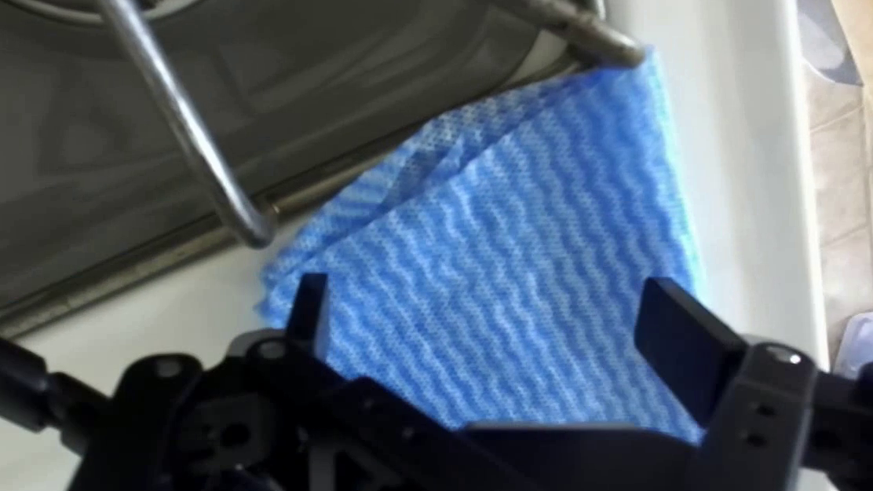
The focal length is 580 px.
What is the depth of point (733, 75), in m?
0.166
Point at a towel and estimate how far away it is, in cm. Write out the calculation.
Location: (491, 245)
Edges: (288, 247), (694, 247)
Span in the image = 694 − 288 = 406 px
True span ≈ 12.0 cm
Depth = focal length × true span / span in the image = 580 × 12.0 / 406 = 17.1 cm
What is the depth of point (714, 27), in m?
0.160
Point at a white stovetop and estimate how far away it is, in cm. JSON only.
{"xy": [703, 1], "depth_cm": 15.7}
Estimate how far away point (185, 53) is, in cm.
14.8
